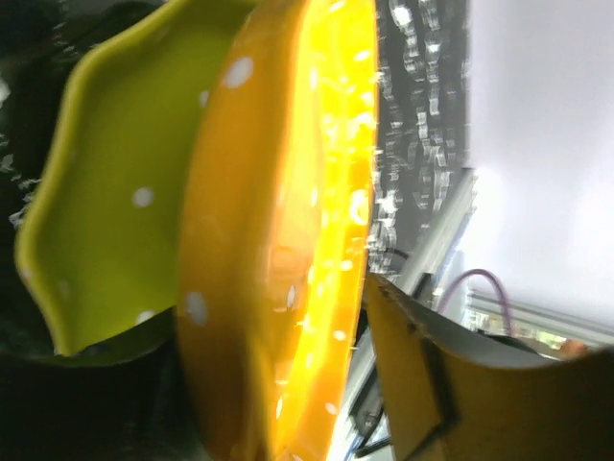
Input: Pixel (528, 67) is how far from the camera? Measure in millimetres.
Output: 444 mm.
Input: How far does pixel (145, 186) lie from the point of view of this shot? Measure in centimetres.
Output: 13.7 cm.
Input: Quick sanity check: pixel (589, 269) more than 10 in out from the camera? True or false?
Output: True.
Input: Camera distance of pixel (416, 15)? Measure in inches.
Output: 12.3 in.
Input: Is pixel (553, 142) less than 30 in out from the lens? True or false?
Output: True.
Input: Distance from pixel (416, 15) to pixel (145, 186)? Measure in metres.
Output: 0.285 m.
